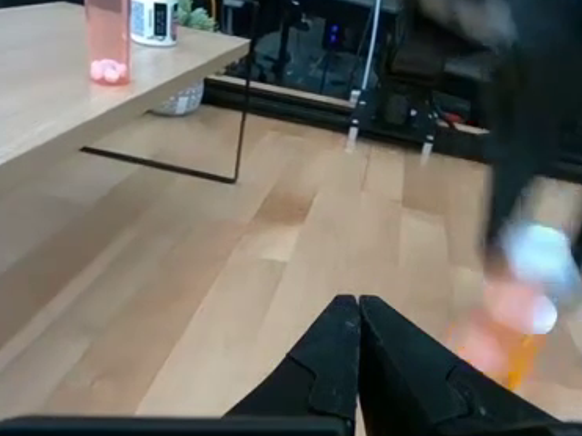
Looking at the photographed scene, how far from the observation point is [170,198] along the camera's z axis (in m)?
0.522

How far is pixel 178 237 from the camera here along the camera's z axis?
1.519ft

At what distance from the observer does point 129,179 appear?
549mm

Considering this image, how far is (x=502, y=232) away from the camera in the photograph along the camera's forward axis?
203 millimetres

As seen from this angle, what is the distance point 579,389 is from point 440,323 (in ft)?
0.360

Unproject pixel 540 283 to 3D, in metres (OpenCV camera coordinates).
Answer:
(0.099, 0.026, 0.196)

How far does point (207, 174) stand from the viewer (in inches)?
23.01

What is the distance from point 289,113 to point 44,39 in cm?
43.9

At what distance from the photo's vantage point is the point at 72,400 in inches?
12.08

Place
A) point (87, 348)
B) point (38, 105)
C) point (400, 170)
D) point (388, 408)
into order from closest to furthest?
1. point (388, 408)
2. point (38, 105)
3. point (87, 348)
4. point (400, 170)

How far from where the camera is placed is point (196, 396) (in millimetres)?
317

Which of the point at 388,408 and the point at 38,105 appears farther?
the point at 38,105

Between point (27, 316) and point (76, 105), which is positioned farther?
point (27, 316)

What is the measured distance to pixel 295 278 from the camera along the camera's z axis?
43.2 cm

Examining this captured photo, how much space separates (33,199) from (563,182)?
65.6cm

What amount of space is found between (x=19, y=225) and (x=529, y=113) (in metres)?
0.414

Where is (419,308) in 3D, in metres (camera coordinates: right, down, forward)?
(0.108, 0.076, 0.419)

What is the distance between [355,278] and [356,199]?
0.157m

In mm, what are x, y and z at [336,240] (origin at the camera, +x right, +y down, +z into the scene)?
(45, 22, 496)

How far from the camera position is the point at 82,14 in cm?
47.0

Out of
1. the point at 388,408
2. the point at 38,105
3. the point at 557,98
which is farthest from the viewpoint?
the point at 38,105

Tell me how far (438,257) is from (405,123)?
0.300 metres
